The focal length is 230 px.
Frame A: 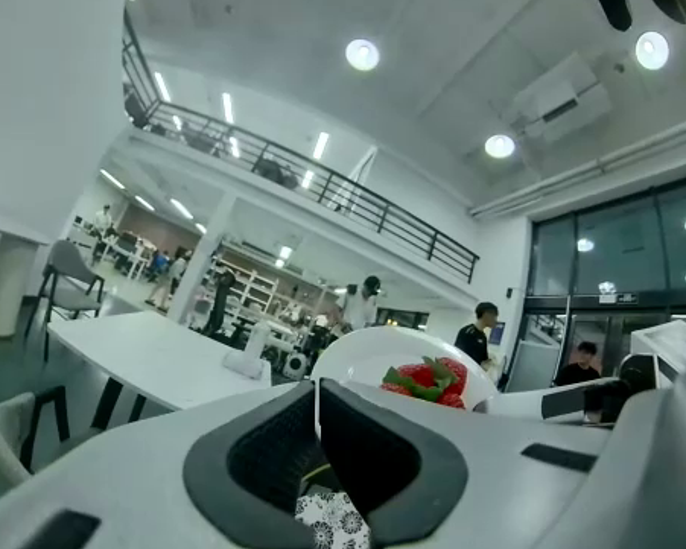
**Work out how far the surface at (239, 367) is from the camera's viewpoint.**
~0.82m

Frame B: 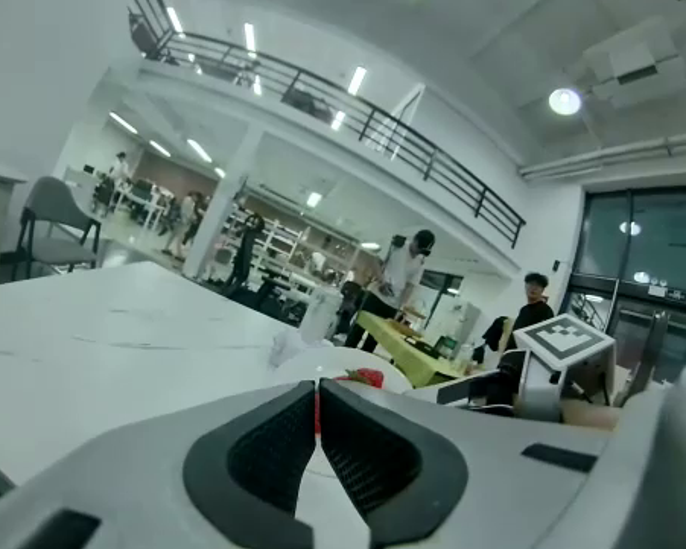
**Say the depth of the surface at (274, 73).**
~2.93m

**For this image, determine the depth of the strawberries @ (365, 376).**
~0.22m

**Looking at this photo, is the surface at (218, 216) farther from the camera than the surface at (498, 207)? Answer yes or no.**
No

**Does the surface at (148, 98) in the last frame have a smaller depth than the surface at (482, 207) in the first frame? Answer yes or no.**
Yes

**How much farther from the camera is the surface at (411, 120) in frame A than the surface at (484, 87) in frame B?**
1.05m

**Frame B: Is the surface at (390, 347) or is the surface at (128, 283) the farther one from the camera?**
The surface at (390, 347)

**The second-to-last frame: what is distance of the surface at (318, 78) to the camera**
~3.73m

